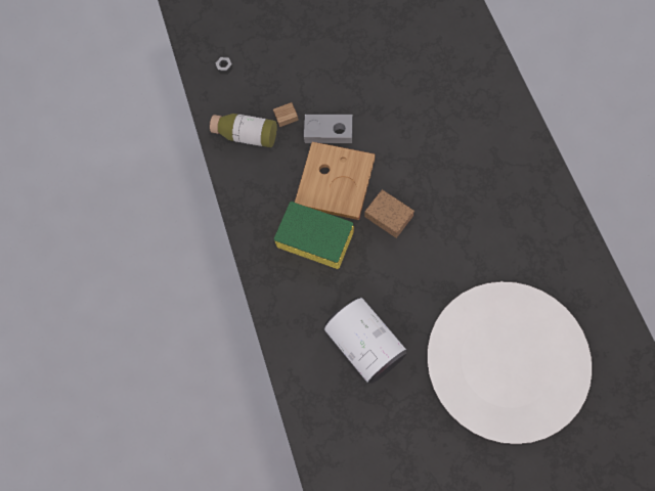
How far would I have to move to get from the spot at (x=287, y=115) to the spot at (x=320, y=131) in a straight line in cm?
7.0cm
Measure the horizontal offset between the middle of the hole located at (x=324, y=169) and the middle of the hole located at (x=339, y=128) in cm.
7.4cm
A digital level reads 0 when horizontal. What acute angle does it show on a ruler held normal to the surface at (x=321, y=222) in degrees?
90°
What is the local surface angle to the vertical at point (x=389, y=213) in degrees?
90°
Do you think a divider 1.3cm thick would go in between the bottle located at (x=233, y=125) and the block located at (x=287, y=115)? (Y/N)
N
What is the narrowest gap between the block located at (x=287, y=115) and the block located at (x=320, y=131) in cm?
1.4cm
